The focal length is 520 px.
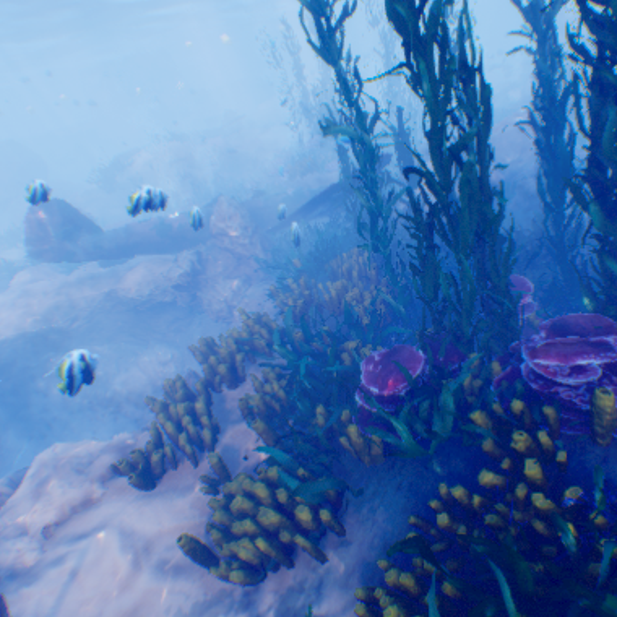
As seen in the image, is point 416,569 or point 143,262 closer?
point 416,569

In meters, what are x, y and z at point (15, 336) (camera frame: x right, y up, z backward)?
(-9.09, -0.88, -17.99)

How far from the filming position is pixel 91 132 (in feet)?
182

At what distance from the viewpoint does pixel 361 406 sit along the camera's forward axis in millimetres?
6960

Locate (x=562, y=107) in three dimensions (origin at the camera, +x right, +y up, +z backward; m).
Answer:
(3.88, 3.06, -7.38)

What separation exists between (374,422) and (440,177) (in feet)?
10.4

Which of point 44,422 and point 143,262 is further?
point 44,422

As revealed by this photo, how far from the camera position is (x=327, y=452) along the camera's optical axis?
695 cm

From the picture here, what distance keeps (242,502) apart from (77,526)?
10.2 ft

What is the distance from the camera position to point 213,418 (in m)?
8.31

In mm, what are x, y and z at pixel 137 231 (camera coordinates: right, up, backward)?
(-5304, 2478, -17463)

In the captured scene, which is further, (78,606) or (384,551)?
(78,606)

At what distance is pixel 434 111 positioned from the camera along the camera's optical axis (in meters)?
5.34

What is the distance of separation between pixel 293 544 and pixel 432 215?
4286 millimetres

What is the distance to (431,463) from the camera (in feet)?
19.5

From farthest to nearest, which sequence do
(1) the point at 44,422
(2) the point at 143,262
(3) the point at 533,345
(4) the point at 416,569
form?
(1) the point at 44,422, (2) the point at 143,262, (3) the point at 533,345, (4) the point at 416,569

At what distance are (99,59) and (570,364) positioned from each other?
7438 cm

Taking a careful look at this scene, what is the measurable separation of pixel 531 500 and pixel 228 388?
592 cm

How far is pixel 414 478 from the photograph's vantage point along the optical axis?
593 cm

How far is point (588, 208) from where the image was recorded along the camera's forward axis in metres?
5.61

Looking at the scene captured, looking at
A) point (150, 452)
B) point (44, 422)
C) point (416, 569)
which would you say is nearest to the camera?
point (416, 569)

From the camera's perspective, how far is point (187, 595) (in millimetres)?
6500

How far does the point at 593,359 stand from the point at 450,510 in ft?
7.04
